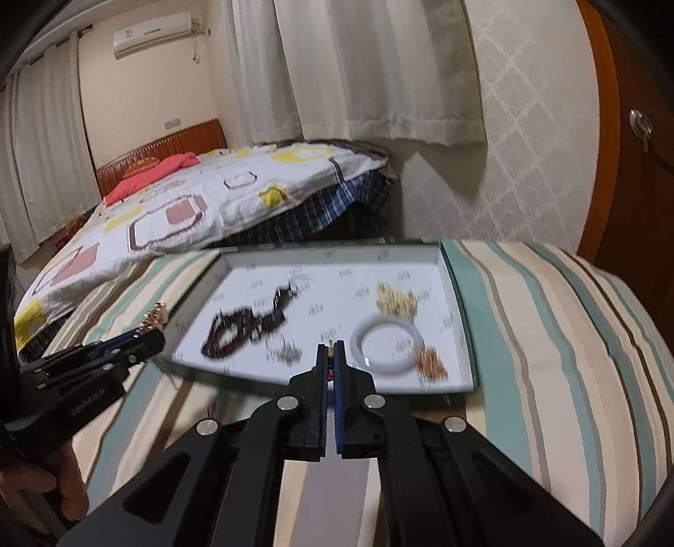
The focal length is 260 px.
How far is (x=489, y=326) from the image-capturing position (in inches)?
9.25

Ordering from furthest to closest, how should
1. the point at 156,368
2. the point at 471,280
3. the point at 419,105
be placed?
the point at 419,105, the point at 471,280, the point at 156,368

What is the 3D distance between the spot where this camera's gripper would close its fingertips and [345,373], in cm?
3.5

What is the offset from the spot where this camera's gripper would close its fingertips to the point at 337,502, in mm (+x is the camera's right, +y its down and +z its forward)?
(6, 115, 6)

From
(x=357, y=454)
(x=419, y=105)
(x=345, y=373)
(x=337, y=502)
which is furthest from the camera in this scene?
(x=419, y=105)

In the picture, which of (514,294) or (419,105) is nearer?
(514,294)

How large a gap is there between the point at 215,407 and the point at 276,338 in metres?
0.10

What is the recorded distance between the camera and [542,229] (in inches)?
20.57

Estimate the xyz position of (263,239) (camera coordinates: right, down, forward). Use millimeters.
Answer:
(-200, -151, 766)

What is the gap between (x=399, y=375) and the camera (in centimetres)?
21.1

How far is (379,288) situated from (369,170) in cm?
66.6

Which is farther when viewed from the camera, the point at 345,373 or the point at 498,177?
the point at 498,177

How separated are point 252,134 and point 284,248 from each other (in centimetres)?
142.0

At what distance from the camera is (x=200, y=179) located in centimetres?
92.8

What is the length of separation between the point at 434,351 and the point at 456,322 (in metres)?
0.04

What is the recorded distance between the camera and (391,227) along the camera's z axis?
105.8 centimetres

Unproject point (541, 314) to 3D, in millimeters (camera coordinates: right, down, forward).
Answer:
(255, 32, 227)

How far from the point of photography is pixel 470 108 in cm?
48.3

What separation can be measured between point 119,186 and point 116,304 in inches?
77.97

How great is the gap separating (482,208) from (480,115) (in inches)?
11.58

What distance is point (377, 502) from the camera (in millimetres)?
131

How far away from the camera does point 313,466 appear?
0.16m

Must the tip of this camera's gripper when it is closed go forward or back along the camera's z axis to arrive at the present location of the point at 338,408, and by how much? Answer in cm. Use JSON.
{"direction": "back", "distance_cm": 5.2}

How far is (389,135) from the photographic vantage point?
0.75m

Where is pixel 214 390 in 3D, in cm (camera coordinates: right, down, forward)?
(-11.2, 10.1, 22.3)

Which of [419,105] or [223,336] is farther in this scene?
[419,105]

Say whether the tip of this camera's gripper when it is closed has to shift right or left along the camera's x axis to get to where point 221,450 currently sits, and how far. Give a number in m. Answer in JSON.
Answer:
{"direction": "left", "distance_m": 0.032}
